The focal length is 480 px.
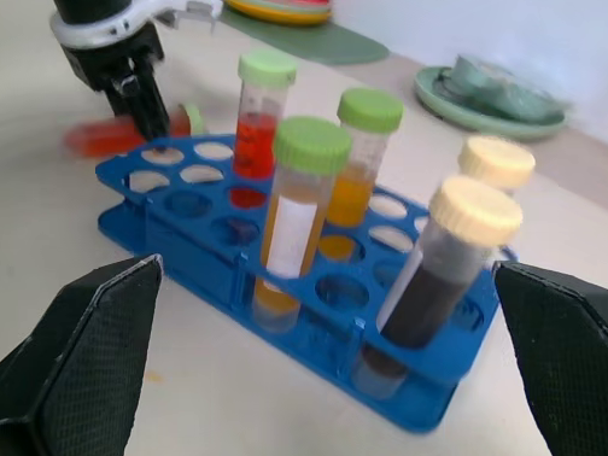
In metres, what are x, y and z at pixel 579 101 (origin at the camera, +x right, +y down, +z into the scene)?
(0.357, -0.163, 0.637)

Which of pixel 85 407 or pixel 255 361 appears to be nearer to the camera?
pixel 85 407

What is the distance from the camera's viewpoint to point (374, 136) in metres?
0.26

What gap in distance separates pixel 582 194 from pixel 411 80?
0.29m

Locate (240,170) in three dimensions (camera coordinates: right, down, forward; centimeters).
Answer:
(-4.2, -3.8, 31.3)

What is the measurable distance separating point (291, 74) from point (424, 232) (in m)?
0.13

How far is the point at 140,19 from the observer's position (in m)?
0.33

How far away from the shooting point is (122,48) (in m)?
0.33

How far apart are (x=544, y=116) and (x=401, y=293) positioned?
493mm

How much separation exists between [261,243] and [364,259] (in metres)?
0.06

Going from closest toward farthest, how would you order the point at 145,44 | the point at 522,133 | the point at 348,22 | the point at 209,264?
the point at 209,264
the point at 145,44
the point at 522,133
the point at 348,22

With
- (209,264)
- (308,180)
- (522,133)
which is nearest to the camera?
(308,180)

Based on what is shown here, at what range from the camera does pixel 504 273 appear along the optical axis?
0.10 meters

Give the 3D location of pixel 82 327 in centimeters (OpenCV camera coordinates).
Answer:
(-3.1, 1.4, 6.4)

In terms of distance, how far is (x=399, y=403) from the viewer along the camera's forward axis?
24.5 cm

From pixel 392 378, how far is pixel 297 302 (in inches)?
2.47

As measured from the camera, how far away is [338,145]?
0.21 meters

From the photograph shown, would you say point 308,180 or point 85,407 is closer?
point 85,407

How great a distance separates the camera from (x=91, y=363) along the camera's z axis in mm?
65

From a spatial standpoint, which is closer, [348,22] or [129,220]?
[129,220]

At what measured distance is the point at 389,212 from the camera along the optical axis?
361 millimetres

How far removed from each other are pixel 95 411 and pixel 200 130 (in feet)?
1.24

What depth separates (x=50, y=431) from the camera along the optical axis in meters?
0.05
